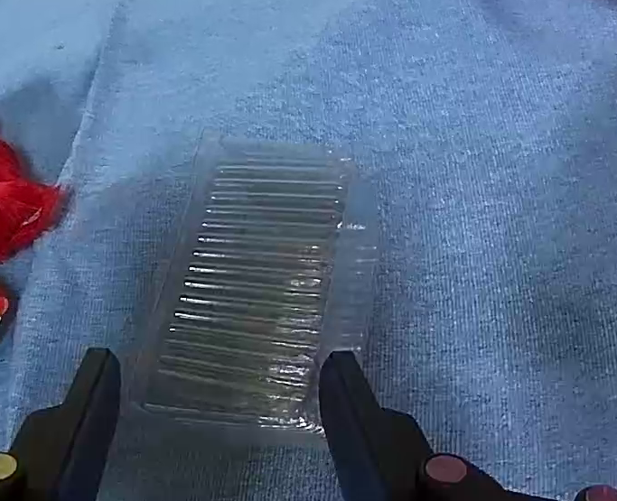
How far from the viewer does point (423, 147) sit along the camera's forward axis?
19.5 centimetres

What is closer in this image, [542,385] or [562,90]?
[542,385]

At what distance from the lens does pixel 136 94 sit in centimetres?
24.6

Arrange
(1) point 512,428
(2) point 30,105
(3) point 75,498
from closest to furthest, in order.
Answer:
(3) point 75,498, (1) point 512,428, (2) point 30,105

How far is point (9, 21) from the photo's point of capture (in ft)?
1.19

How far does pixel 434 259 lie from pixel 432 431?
0.05 meters

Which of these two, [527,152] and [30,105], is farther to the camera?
[30,105]

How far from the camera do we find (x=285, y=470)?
0.506 ft

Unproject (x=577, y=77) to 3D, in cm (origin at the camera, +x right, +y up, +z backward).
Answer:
(10.9, 6.5, -19.4)

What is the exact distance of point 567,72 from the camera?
7.70 inches

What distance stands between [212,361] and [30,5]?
349 millimetres

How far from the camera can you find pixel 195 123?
22.4 cm

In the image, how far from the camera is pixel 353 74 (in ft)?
0.70

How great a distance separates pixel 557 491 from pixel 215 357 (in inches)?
4.49

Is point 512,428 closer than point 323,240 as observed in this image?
Yes

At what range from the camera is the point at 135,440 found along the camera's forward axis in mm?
168

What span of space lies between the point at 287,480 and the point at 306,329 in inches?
1.88

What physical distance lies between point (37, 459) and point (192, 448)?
0.301 feet

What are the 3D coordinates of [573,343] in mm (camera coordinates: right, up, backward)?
(80, -28, -152)

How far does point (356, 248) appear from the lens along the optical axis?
0.18 metres

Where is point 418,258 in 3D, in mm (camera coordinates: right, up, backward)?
(36, -3, -177)

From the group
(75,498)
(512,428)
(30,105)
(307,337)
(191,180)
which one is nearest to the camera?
(75,498)
